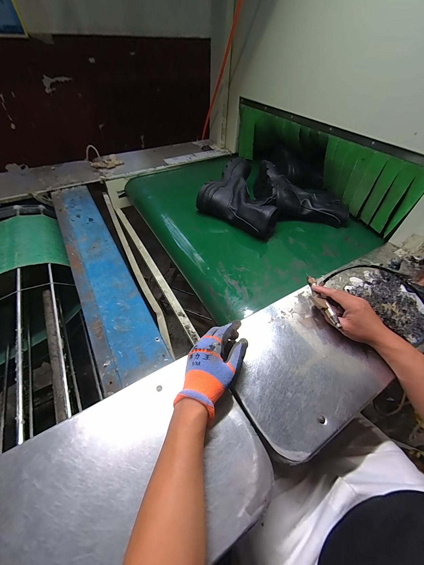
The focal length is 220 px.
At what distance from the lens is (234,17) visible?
867mm

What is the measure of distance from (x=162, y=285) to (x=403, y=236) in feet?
2.33

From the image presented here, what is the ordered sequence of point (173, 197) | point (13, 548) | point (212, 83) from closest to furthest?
point (13, 548) < point (173, 197) < point (212, 83)

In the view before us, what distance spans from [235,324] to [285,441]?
0.19m

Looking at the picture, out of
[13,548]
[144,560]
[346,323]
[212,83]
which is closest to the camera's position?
[144,560]

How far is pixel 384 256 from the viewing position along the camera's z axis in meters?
0.62

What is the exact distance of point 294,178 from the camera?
0.87 meters

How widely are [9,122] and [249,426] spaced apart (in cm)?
265.1

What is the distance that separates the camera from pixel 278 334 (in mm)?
449

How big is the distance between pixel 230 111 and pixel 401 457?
1325 millimetres

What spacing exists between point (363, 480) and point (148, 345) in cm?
43.4

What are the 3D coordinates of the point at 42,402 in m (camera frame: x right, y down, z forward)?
(-0.602, 0.427, 0.794)

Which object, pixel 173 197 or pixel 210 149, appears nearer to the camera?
pixel 173 197

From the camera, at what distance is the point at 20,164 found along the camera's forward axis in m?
1.96

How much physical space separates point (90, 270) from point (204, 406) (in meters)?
0.45

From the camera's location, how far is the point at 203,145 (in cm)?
116.3

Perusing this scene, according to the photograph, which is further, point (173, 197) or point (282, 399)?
point (173, 197)

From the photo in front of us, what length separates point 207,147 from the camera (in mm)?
1157

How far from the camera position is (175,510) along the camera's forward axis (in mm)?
238

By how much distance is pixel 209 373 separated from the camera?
33.0 cm

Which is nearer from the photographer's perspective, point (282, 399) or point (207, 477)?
point (207, 477)

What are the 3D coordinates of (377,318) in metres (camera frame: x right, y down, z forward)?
(0.313, 0.069, 0.422)

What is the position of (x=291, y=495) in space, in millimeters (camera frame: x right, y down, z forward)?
(130, 350, 368)
